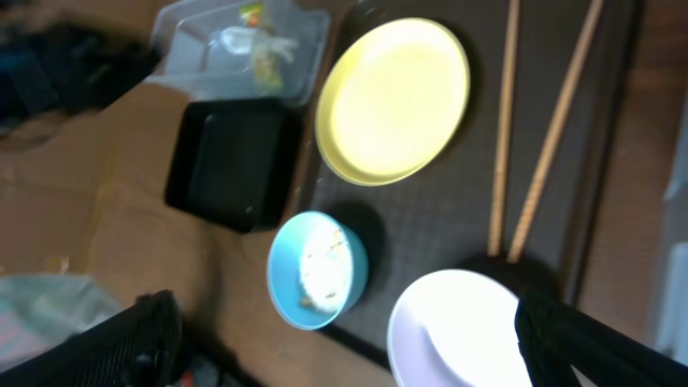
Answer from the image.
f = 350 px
**Question:** Work out how far left or right the rice-strewn black tray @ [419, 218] is from the claw. Roughly is fine.
**Answer:** 0.08 m right.

**Question:** Quick one: fingertip distance to the bowl @ [312, 224]? Roughly is fine.
**Answer:** 0.30 m.

**Question:** Work out how far the rice-strewn black tray is from the camera's viewpoint. Roughly is fine.
**Answer:** 0.35 m.

